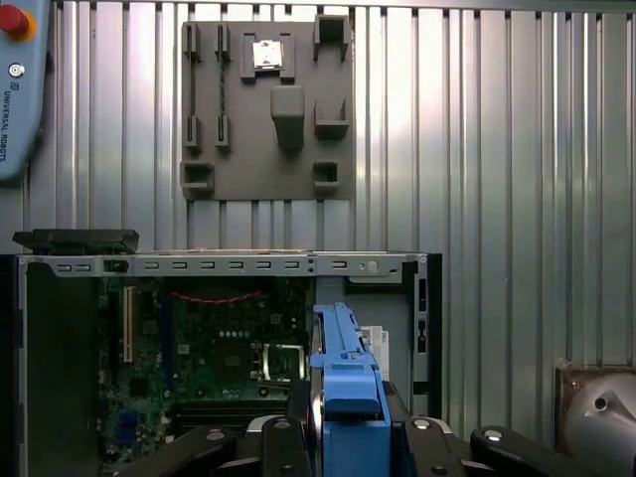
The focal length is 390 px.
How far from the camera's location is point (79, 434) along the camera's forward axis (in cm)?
41.4

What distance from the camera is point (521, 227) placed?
0.50m

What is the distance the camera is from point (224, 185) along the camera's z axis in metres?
0.48

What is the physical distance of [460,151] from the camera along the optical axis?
49.7 centimetres

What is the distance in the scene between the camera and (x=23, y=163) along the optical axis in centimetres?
44.9

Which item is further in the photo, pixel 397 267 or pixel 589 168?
pixel 589 168

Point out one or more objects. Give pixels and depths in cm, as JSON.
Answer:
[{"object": "disk", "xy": [343, 373], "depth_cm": 12.8}, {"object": "teach pendant", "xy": [20, 80], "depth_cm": 44.0}]

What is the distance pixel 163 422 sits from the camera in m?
0.46

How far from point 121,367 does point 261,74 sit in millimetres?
389

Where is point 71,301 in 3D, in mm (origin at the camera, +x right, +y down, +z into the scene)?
(-249, 58, 393)

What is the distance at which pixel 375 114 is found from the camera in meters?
0.49

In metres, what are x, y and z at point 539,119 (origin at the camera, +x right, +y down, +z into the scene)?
(0.284, -0.160, 0.501)

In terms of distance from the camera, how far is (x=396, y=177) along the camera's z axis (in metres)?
0.49

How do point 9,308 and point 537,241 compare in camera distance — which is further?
point 537,241

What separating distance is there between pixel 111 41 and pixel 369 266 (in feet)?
1.42

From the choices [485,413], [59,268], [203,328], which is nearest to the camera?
[59,268]

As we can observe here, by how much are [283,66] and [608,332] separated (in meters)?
0.53

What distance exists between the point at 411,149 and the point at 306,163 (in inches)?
5.28
